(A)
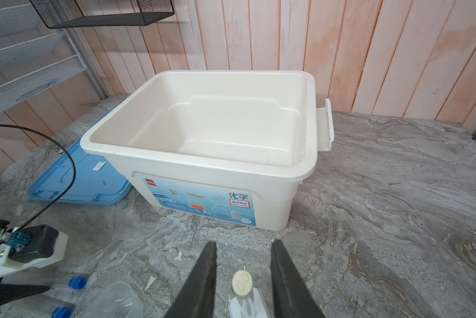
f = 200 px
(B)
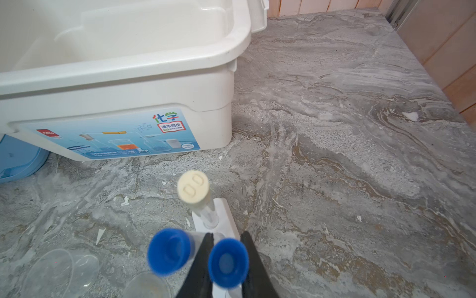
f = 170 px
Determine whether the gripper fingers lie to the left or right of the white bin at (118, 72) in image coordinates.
right

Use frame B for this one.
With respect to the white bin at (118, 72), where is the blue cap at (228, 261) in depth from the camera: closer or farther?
closer

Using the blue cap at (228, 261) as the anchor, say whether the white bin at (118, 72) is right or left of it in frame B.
left

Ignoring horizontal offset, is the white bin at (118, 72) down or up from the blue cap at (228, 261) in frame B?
up

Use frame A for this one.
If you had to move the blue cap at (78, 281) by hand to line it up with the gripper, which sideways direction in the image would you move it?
right

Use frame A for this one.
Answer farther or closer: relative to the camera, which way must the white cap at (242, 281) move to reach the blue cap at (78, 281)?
farther

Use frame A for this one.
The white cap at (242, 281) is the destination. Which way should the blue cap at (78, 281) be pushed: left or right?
right

